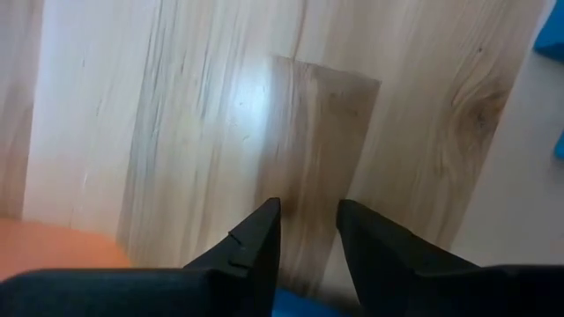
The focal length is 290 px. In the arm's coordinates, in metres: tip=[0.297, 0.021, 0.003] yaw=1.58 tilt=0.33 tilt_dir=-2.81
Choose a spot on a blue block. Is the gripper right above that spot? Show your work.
Blue block: pixel (549, 44)
Where the gripper would land: (311, 210)
Offset right in the picture ≈ 0.076 m
Offset up in the picture ≈ 0.056 m
Picture right, in the arm's axes = (cos(yaw), sin(yaw)) = (cos(1.58), sin(1.58)) = (-0.009, 1.000)
Picture up, in the arm's axes = (-sin(yaw), cos(yaw)) = (-1.000, -0.009)
Move = offset right · picture right + offset up · picture up = 0.076 · (-0.009, 1.000) + 0.056 · (-1.000, -0.009) = (-0.057, 0.075) m
Goal = tip + move = (0.297, 0.021) + (-0.057, 0.075) = (0.240, 0.096) m
Distance to move = √((-0.057)² + 0.075²) = 0.094 m
Lined up (within 0.02 m)? 0.094 ≥ 0.02, so no
